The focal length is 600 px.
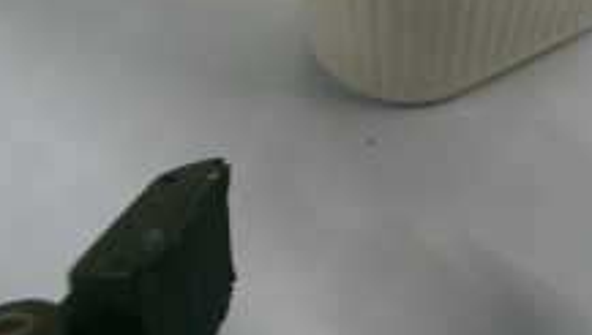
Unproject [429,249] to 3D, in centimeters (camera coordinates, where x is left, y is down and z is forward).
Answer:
(-3.0, 1.9, 13.2)

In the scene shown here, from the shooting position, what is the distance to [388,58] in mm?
135

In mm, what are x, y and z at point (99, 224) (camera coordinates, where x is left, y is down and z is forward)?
(46, 14, 148)

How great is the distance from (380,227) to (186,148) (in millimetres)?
54

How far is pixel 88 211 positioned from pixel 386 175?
0.237 ft

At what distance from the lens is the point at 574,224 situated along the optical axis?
129 millimetres

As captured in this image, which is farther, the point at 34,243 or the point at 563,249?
the point at 34,243

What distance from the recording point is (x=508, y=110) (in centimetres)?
14.6

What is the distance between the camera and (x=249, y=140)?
153 millimetres

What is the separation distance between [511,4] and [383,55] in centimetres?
3.1

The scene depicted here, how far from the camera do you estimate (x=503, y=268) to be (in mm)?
127

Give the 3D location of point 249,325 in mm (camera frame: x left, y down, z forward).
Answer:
(9, 34, 130)

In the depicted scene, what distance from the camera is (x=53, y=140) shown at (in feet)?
0.531

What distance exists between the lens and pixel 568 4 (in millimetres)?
139

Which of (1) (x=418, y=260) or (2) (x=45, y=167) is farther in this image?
(2) (x=45, y=167)

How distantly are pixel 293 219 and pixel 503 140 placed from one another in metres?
0.055

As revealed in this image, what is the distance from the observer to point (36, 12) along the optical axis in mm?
186

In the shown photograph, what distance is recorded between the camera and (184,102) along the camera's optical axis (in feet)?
0.530

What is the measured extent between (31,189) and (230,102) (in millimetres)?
53

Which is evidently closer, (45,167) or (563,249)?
(563,249)

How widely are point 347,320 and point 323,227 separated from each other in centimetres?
2.2
